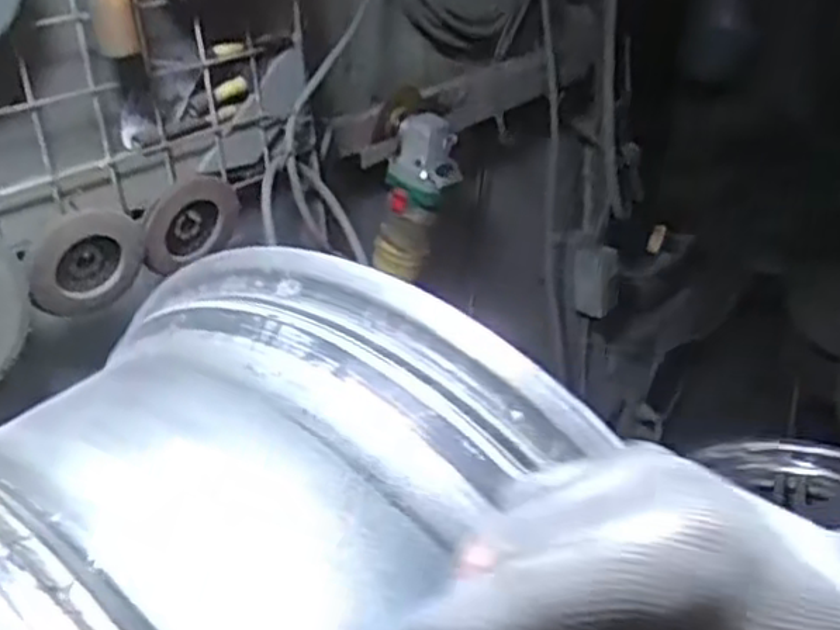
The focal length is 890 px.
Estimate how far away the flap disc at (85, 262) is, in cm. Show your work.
Opposite edges: (26, 262), (143, 262)
True size ≈ 9.4 cm
Apparent size = 143 - 26 = 117 px
Distance = focal length × true size / apparent size = 890 × 9.4 / 117 = 71.5 cm
